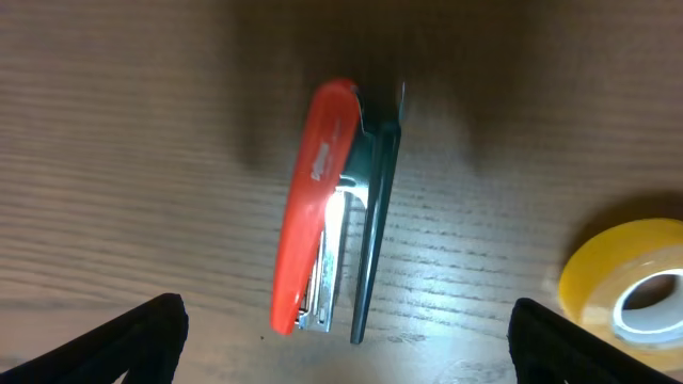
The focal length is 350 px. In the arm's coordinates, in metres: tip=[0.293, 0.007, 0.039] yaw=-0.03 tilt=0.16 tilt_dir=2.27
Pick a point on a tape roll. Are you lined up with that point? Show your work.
Tape roll: at (632, 254)
Going straight down, the gripper lands at: (355, 232)
Offset right in the image ~ 0.098 m
Offset up in the image ~ 0.005 m, ignoring height (the point only appears below the landing spot because of the viewpoint)
Image right, in the arm's axes = (cos(yaw), sin(yaw)) = (cos(-0.03), sin(-0.03)) = (1.000, -0.030)
Image up, in the arm's axes = (-sin(yaw), cos(yaw)) = (0.030, 1.000)
Move = offset right * image right + offset up * image up = 0.098 * (1.000, -0.030) + 0.005 * (0.030, 1.000) = (0.098, 0.002) m
Goal = tip + move = (0.293, 0.007) + (0.098, 0.002) = (0.391, 0.009) m
Distance to move = sqrt(0.098**2 + 0.002**2) = 0.098 m
Lined up (within 0.02 m)? 0.098 >= 0.02, so no
